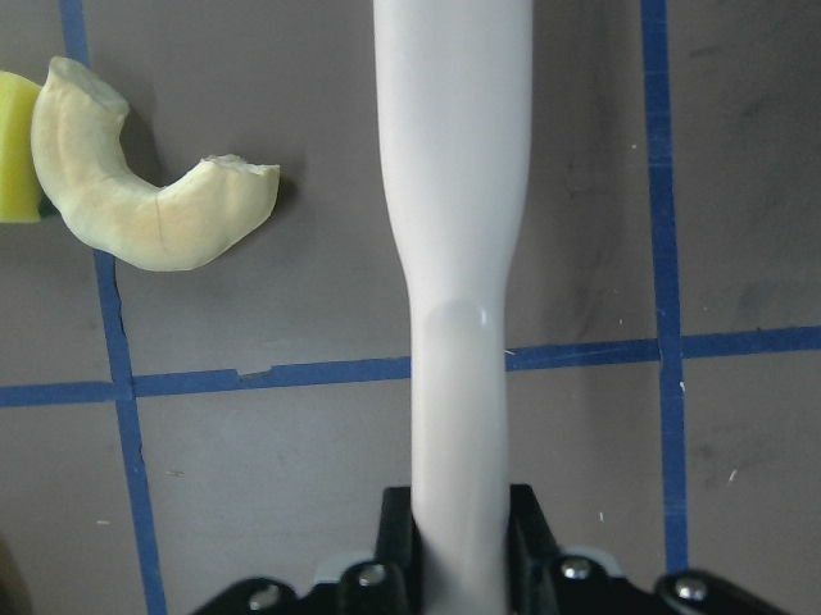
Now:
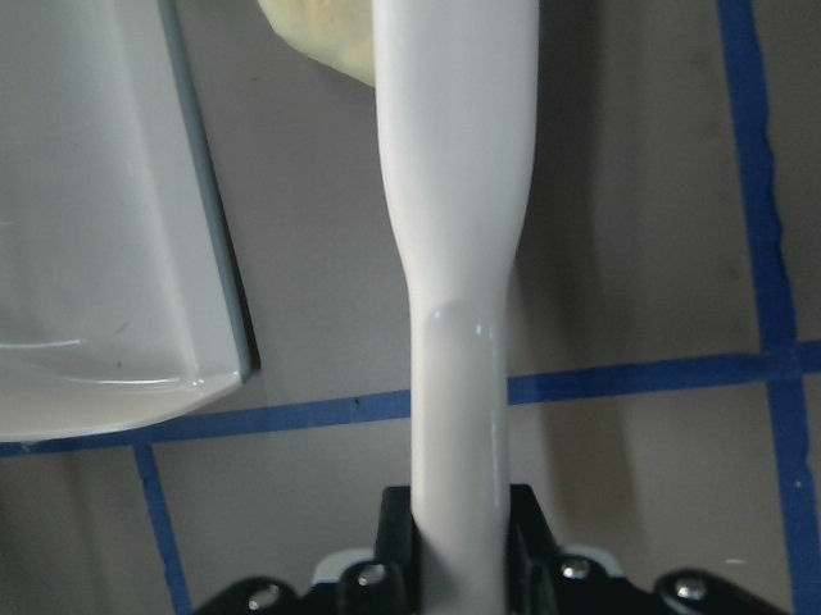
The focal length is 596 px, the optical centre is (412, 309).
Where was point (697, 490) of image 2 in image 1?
[80, 473]
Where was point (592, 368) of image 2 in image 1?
[13, 386]
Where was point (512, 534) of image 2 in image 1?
on the gripper
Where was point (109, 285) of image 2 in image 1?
out of view
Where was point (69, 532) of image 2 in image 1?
out of view
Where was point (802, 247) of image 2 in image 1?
[131, 316]
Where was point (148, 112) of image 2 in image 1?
out of view
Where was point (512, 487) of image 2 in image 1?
on the gripper
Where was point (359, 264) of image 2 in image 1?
out of view
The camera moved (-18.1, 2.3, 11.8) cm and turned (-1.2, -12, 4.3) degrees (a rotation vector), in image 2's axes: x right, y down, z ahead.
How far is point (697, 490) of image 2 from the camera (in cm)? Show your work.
Match in image 1: (80, 473)
Lens distortion: small
Without the rotation = (80, 473) rotated by (1.2, 12, -4.3) degrees = (241, 464)
Shift in x = 241 - 697 = -456 px
Pixels from centre = 241 - 412 = -171 px
Depth = (focal length · move right - pixels from centre · move ahead) / shift = (596 · (-18.1) - (-171) · 11.8) / (-456) = (-10787.6 - (-2017.8)) / (-456) = -8769.8 / (-456) = 19.2 cm
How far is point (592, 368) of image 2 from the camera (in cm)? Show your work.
Match in image 1: (13, 386)
Lens distortion: small
Without the rotation = (13, 386) rotated by (1.2, 12, -4.3) degrees = (180, 388)
Shift in x = 180 - 592 = -412 px
Pixels from centre = 180 - 412 = -232 px
Depth = (focal length · move right - pixels from centre · move ahead) / shift = (596 · (-18.1) - (-232) · 11.8) / (-412) = (-10787.6 - (-2737.6)) / (-412) = -8050 / (-412) = 19.5 cm
